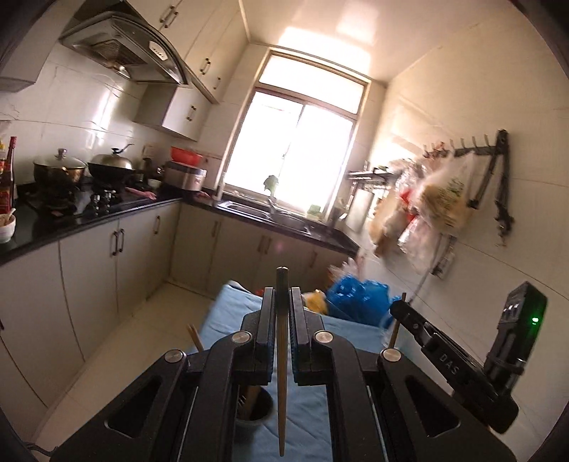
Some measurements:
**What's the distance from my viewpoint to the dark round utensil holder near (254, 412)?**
0.261 metres

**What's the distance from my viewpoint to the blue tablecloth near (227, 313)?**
0.584 metres

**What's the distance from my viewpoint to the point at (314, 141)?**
2.070 metres

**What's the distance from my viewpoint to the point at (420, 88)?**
1.091 metres

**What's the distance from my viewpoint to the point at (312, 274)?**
1.700 metres

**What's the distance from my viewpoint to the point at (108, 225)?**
0.749 metres

